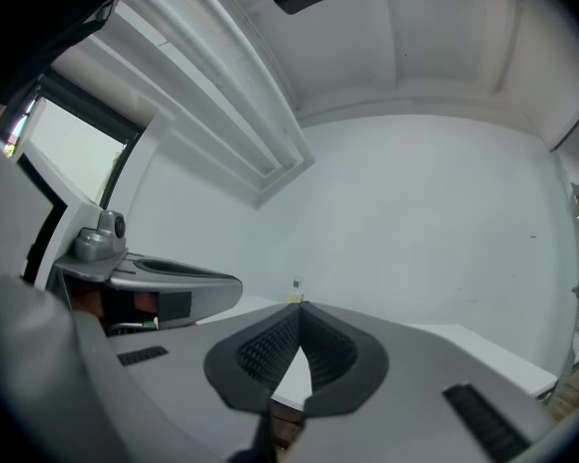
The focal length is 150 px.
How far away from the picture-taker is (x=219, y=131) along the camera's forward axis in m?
1.028

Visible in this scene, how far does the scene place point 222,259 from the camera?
1095 mm

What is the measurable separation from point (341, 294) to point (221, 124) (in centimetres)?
153.9

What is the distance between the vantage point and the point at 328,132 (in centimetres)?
126.1

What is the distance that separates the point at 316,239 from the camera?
1.060 metres

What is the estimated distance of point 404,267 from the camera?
748mm

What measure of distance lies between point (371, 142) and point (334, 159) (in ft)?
1.133

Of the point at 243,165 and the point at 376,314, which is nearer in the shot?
the point at 376,314

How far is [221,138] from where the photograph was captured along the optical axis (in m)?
1.041

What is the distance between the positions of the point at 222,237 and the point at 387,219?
1.177 metres

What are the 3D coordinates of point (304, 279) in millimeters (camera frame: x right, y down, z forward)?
(106, 340, 1027)

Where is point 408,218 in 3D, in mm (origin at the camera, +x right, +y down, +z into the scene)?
(754, -84, 798)

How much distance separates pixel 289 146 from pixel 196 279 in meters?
1.613

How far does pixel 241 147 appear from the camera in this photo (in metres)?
1.219

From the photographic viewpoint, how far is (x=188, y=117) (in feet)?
2.530

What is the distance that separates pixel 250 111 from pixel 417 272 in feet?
4.912

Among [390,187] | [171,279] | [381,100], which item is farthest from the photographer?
[381,100]

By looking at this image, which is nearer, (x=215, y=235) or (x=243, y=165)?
(x=215, y=235)

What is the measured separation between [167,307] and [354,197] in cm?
111.2

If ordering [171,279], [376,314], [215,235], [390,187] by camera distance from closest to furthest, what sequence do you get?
[171,279] < [376,314] < [390,187] < [215,235]

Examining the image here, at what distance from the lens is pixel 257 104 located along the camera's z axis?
0.910 meters

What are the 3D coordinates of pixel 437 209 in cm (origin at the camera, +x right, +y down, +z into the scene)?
(94.2, -14.1, 71.2)

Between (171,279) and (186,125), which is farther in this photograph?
(186,125)
